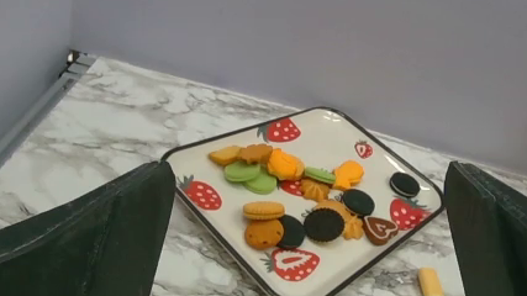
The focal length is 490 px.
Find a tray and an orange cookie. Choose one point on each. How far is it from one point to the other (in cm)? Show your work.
Tray: pixel (321, 135), depth: about 77.0 cm
Orange cookie: pixel (264, 233), depth: about 53.4 cm
Gap in the image plane: about 11.5 cm
Depth gap = 77.0 - 53.4 = 23.6 cm
Distance = sqrt(gap in the image plane^2 + depth gap^2) = sqrt(11.5^2 + 23.6^2) = 26.3 cm
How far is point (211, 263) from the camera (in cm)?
50.1
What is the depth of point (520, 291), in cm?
9.5
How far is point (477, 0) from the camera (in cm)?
72.7
